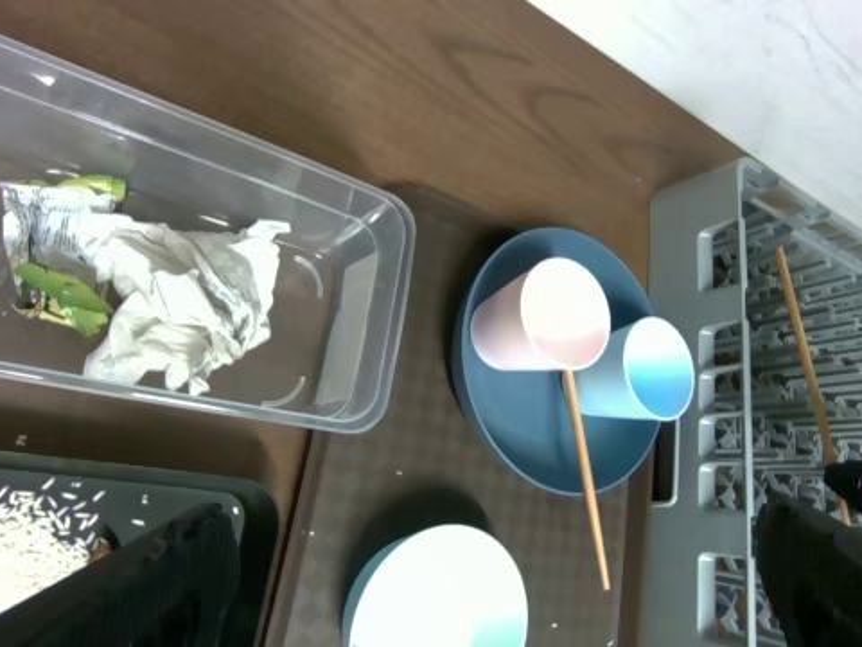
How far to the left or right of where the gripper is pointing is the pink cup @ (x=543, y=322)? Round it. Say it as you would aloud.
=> right by three centimetres
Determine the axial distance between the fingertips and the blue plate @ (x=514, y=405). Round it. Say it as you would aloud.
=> thirty-one centimetres
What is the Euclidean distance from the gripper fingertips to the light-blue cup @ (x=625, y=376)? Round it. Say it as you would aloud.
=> thirty-three centimetres
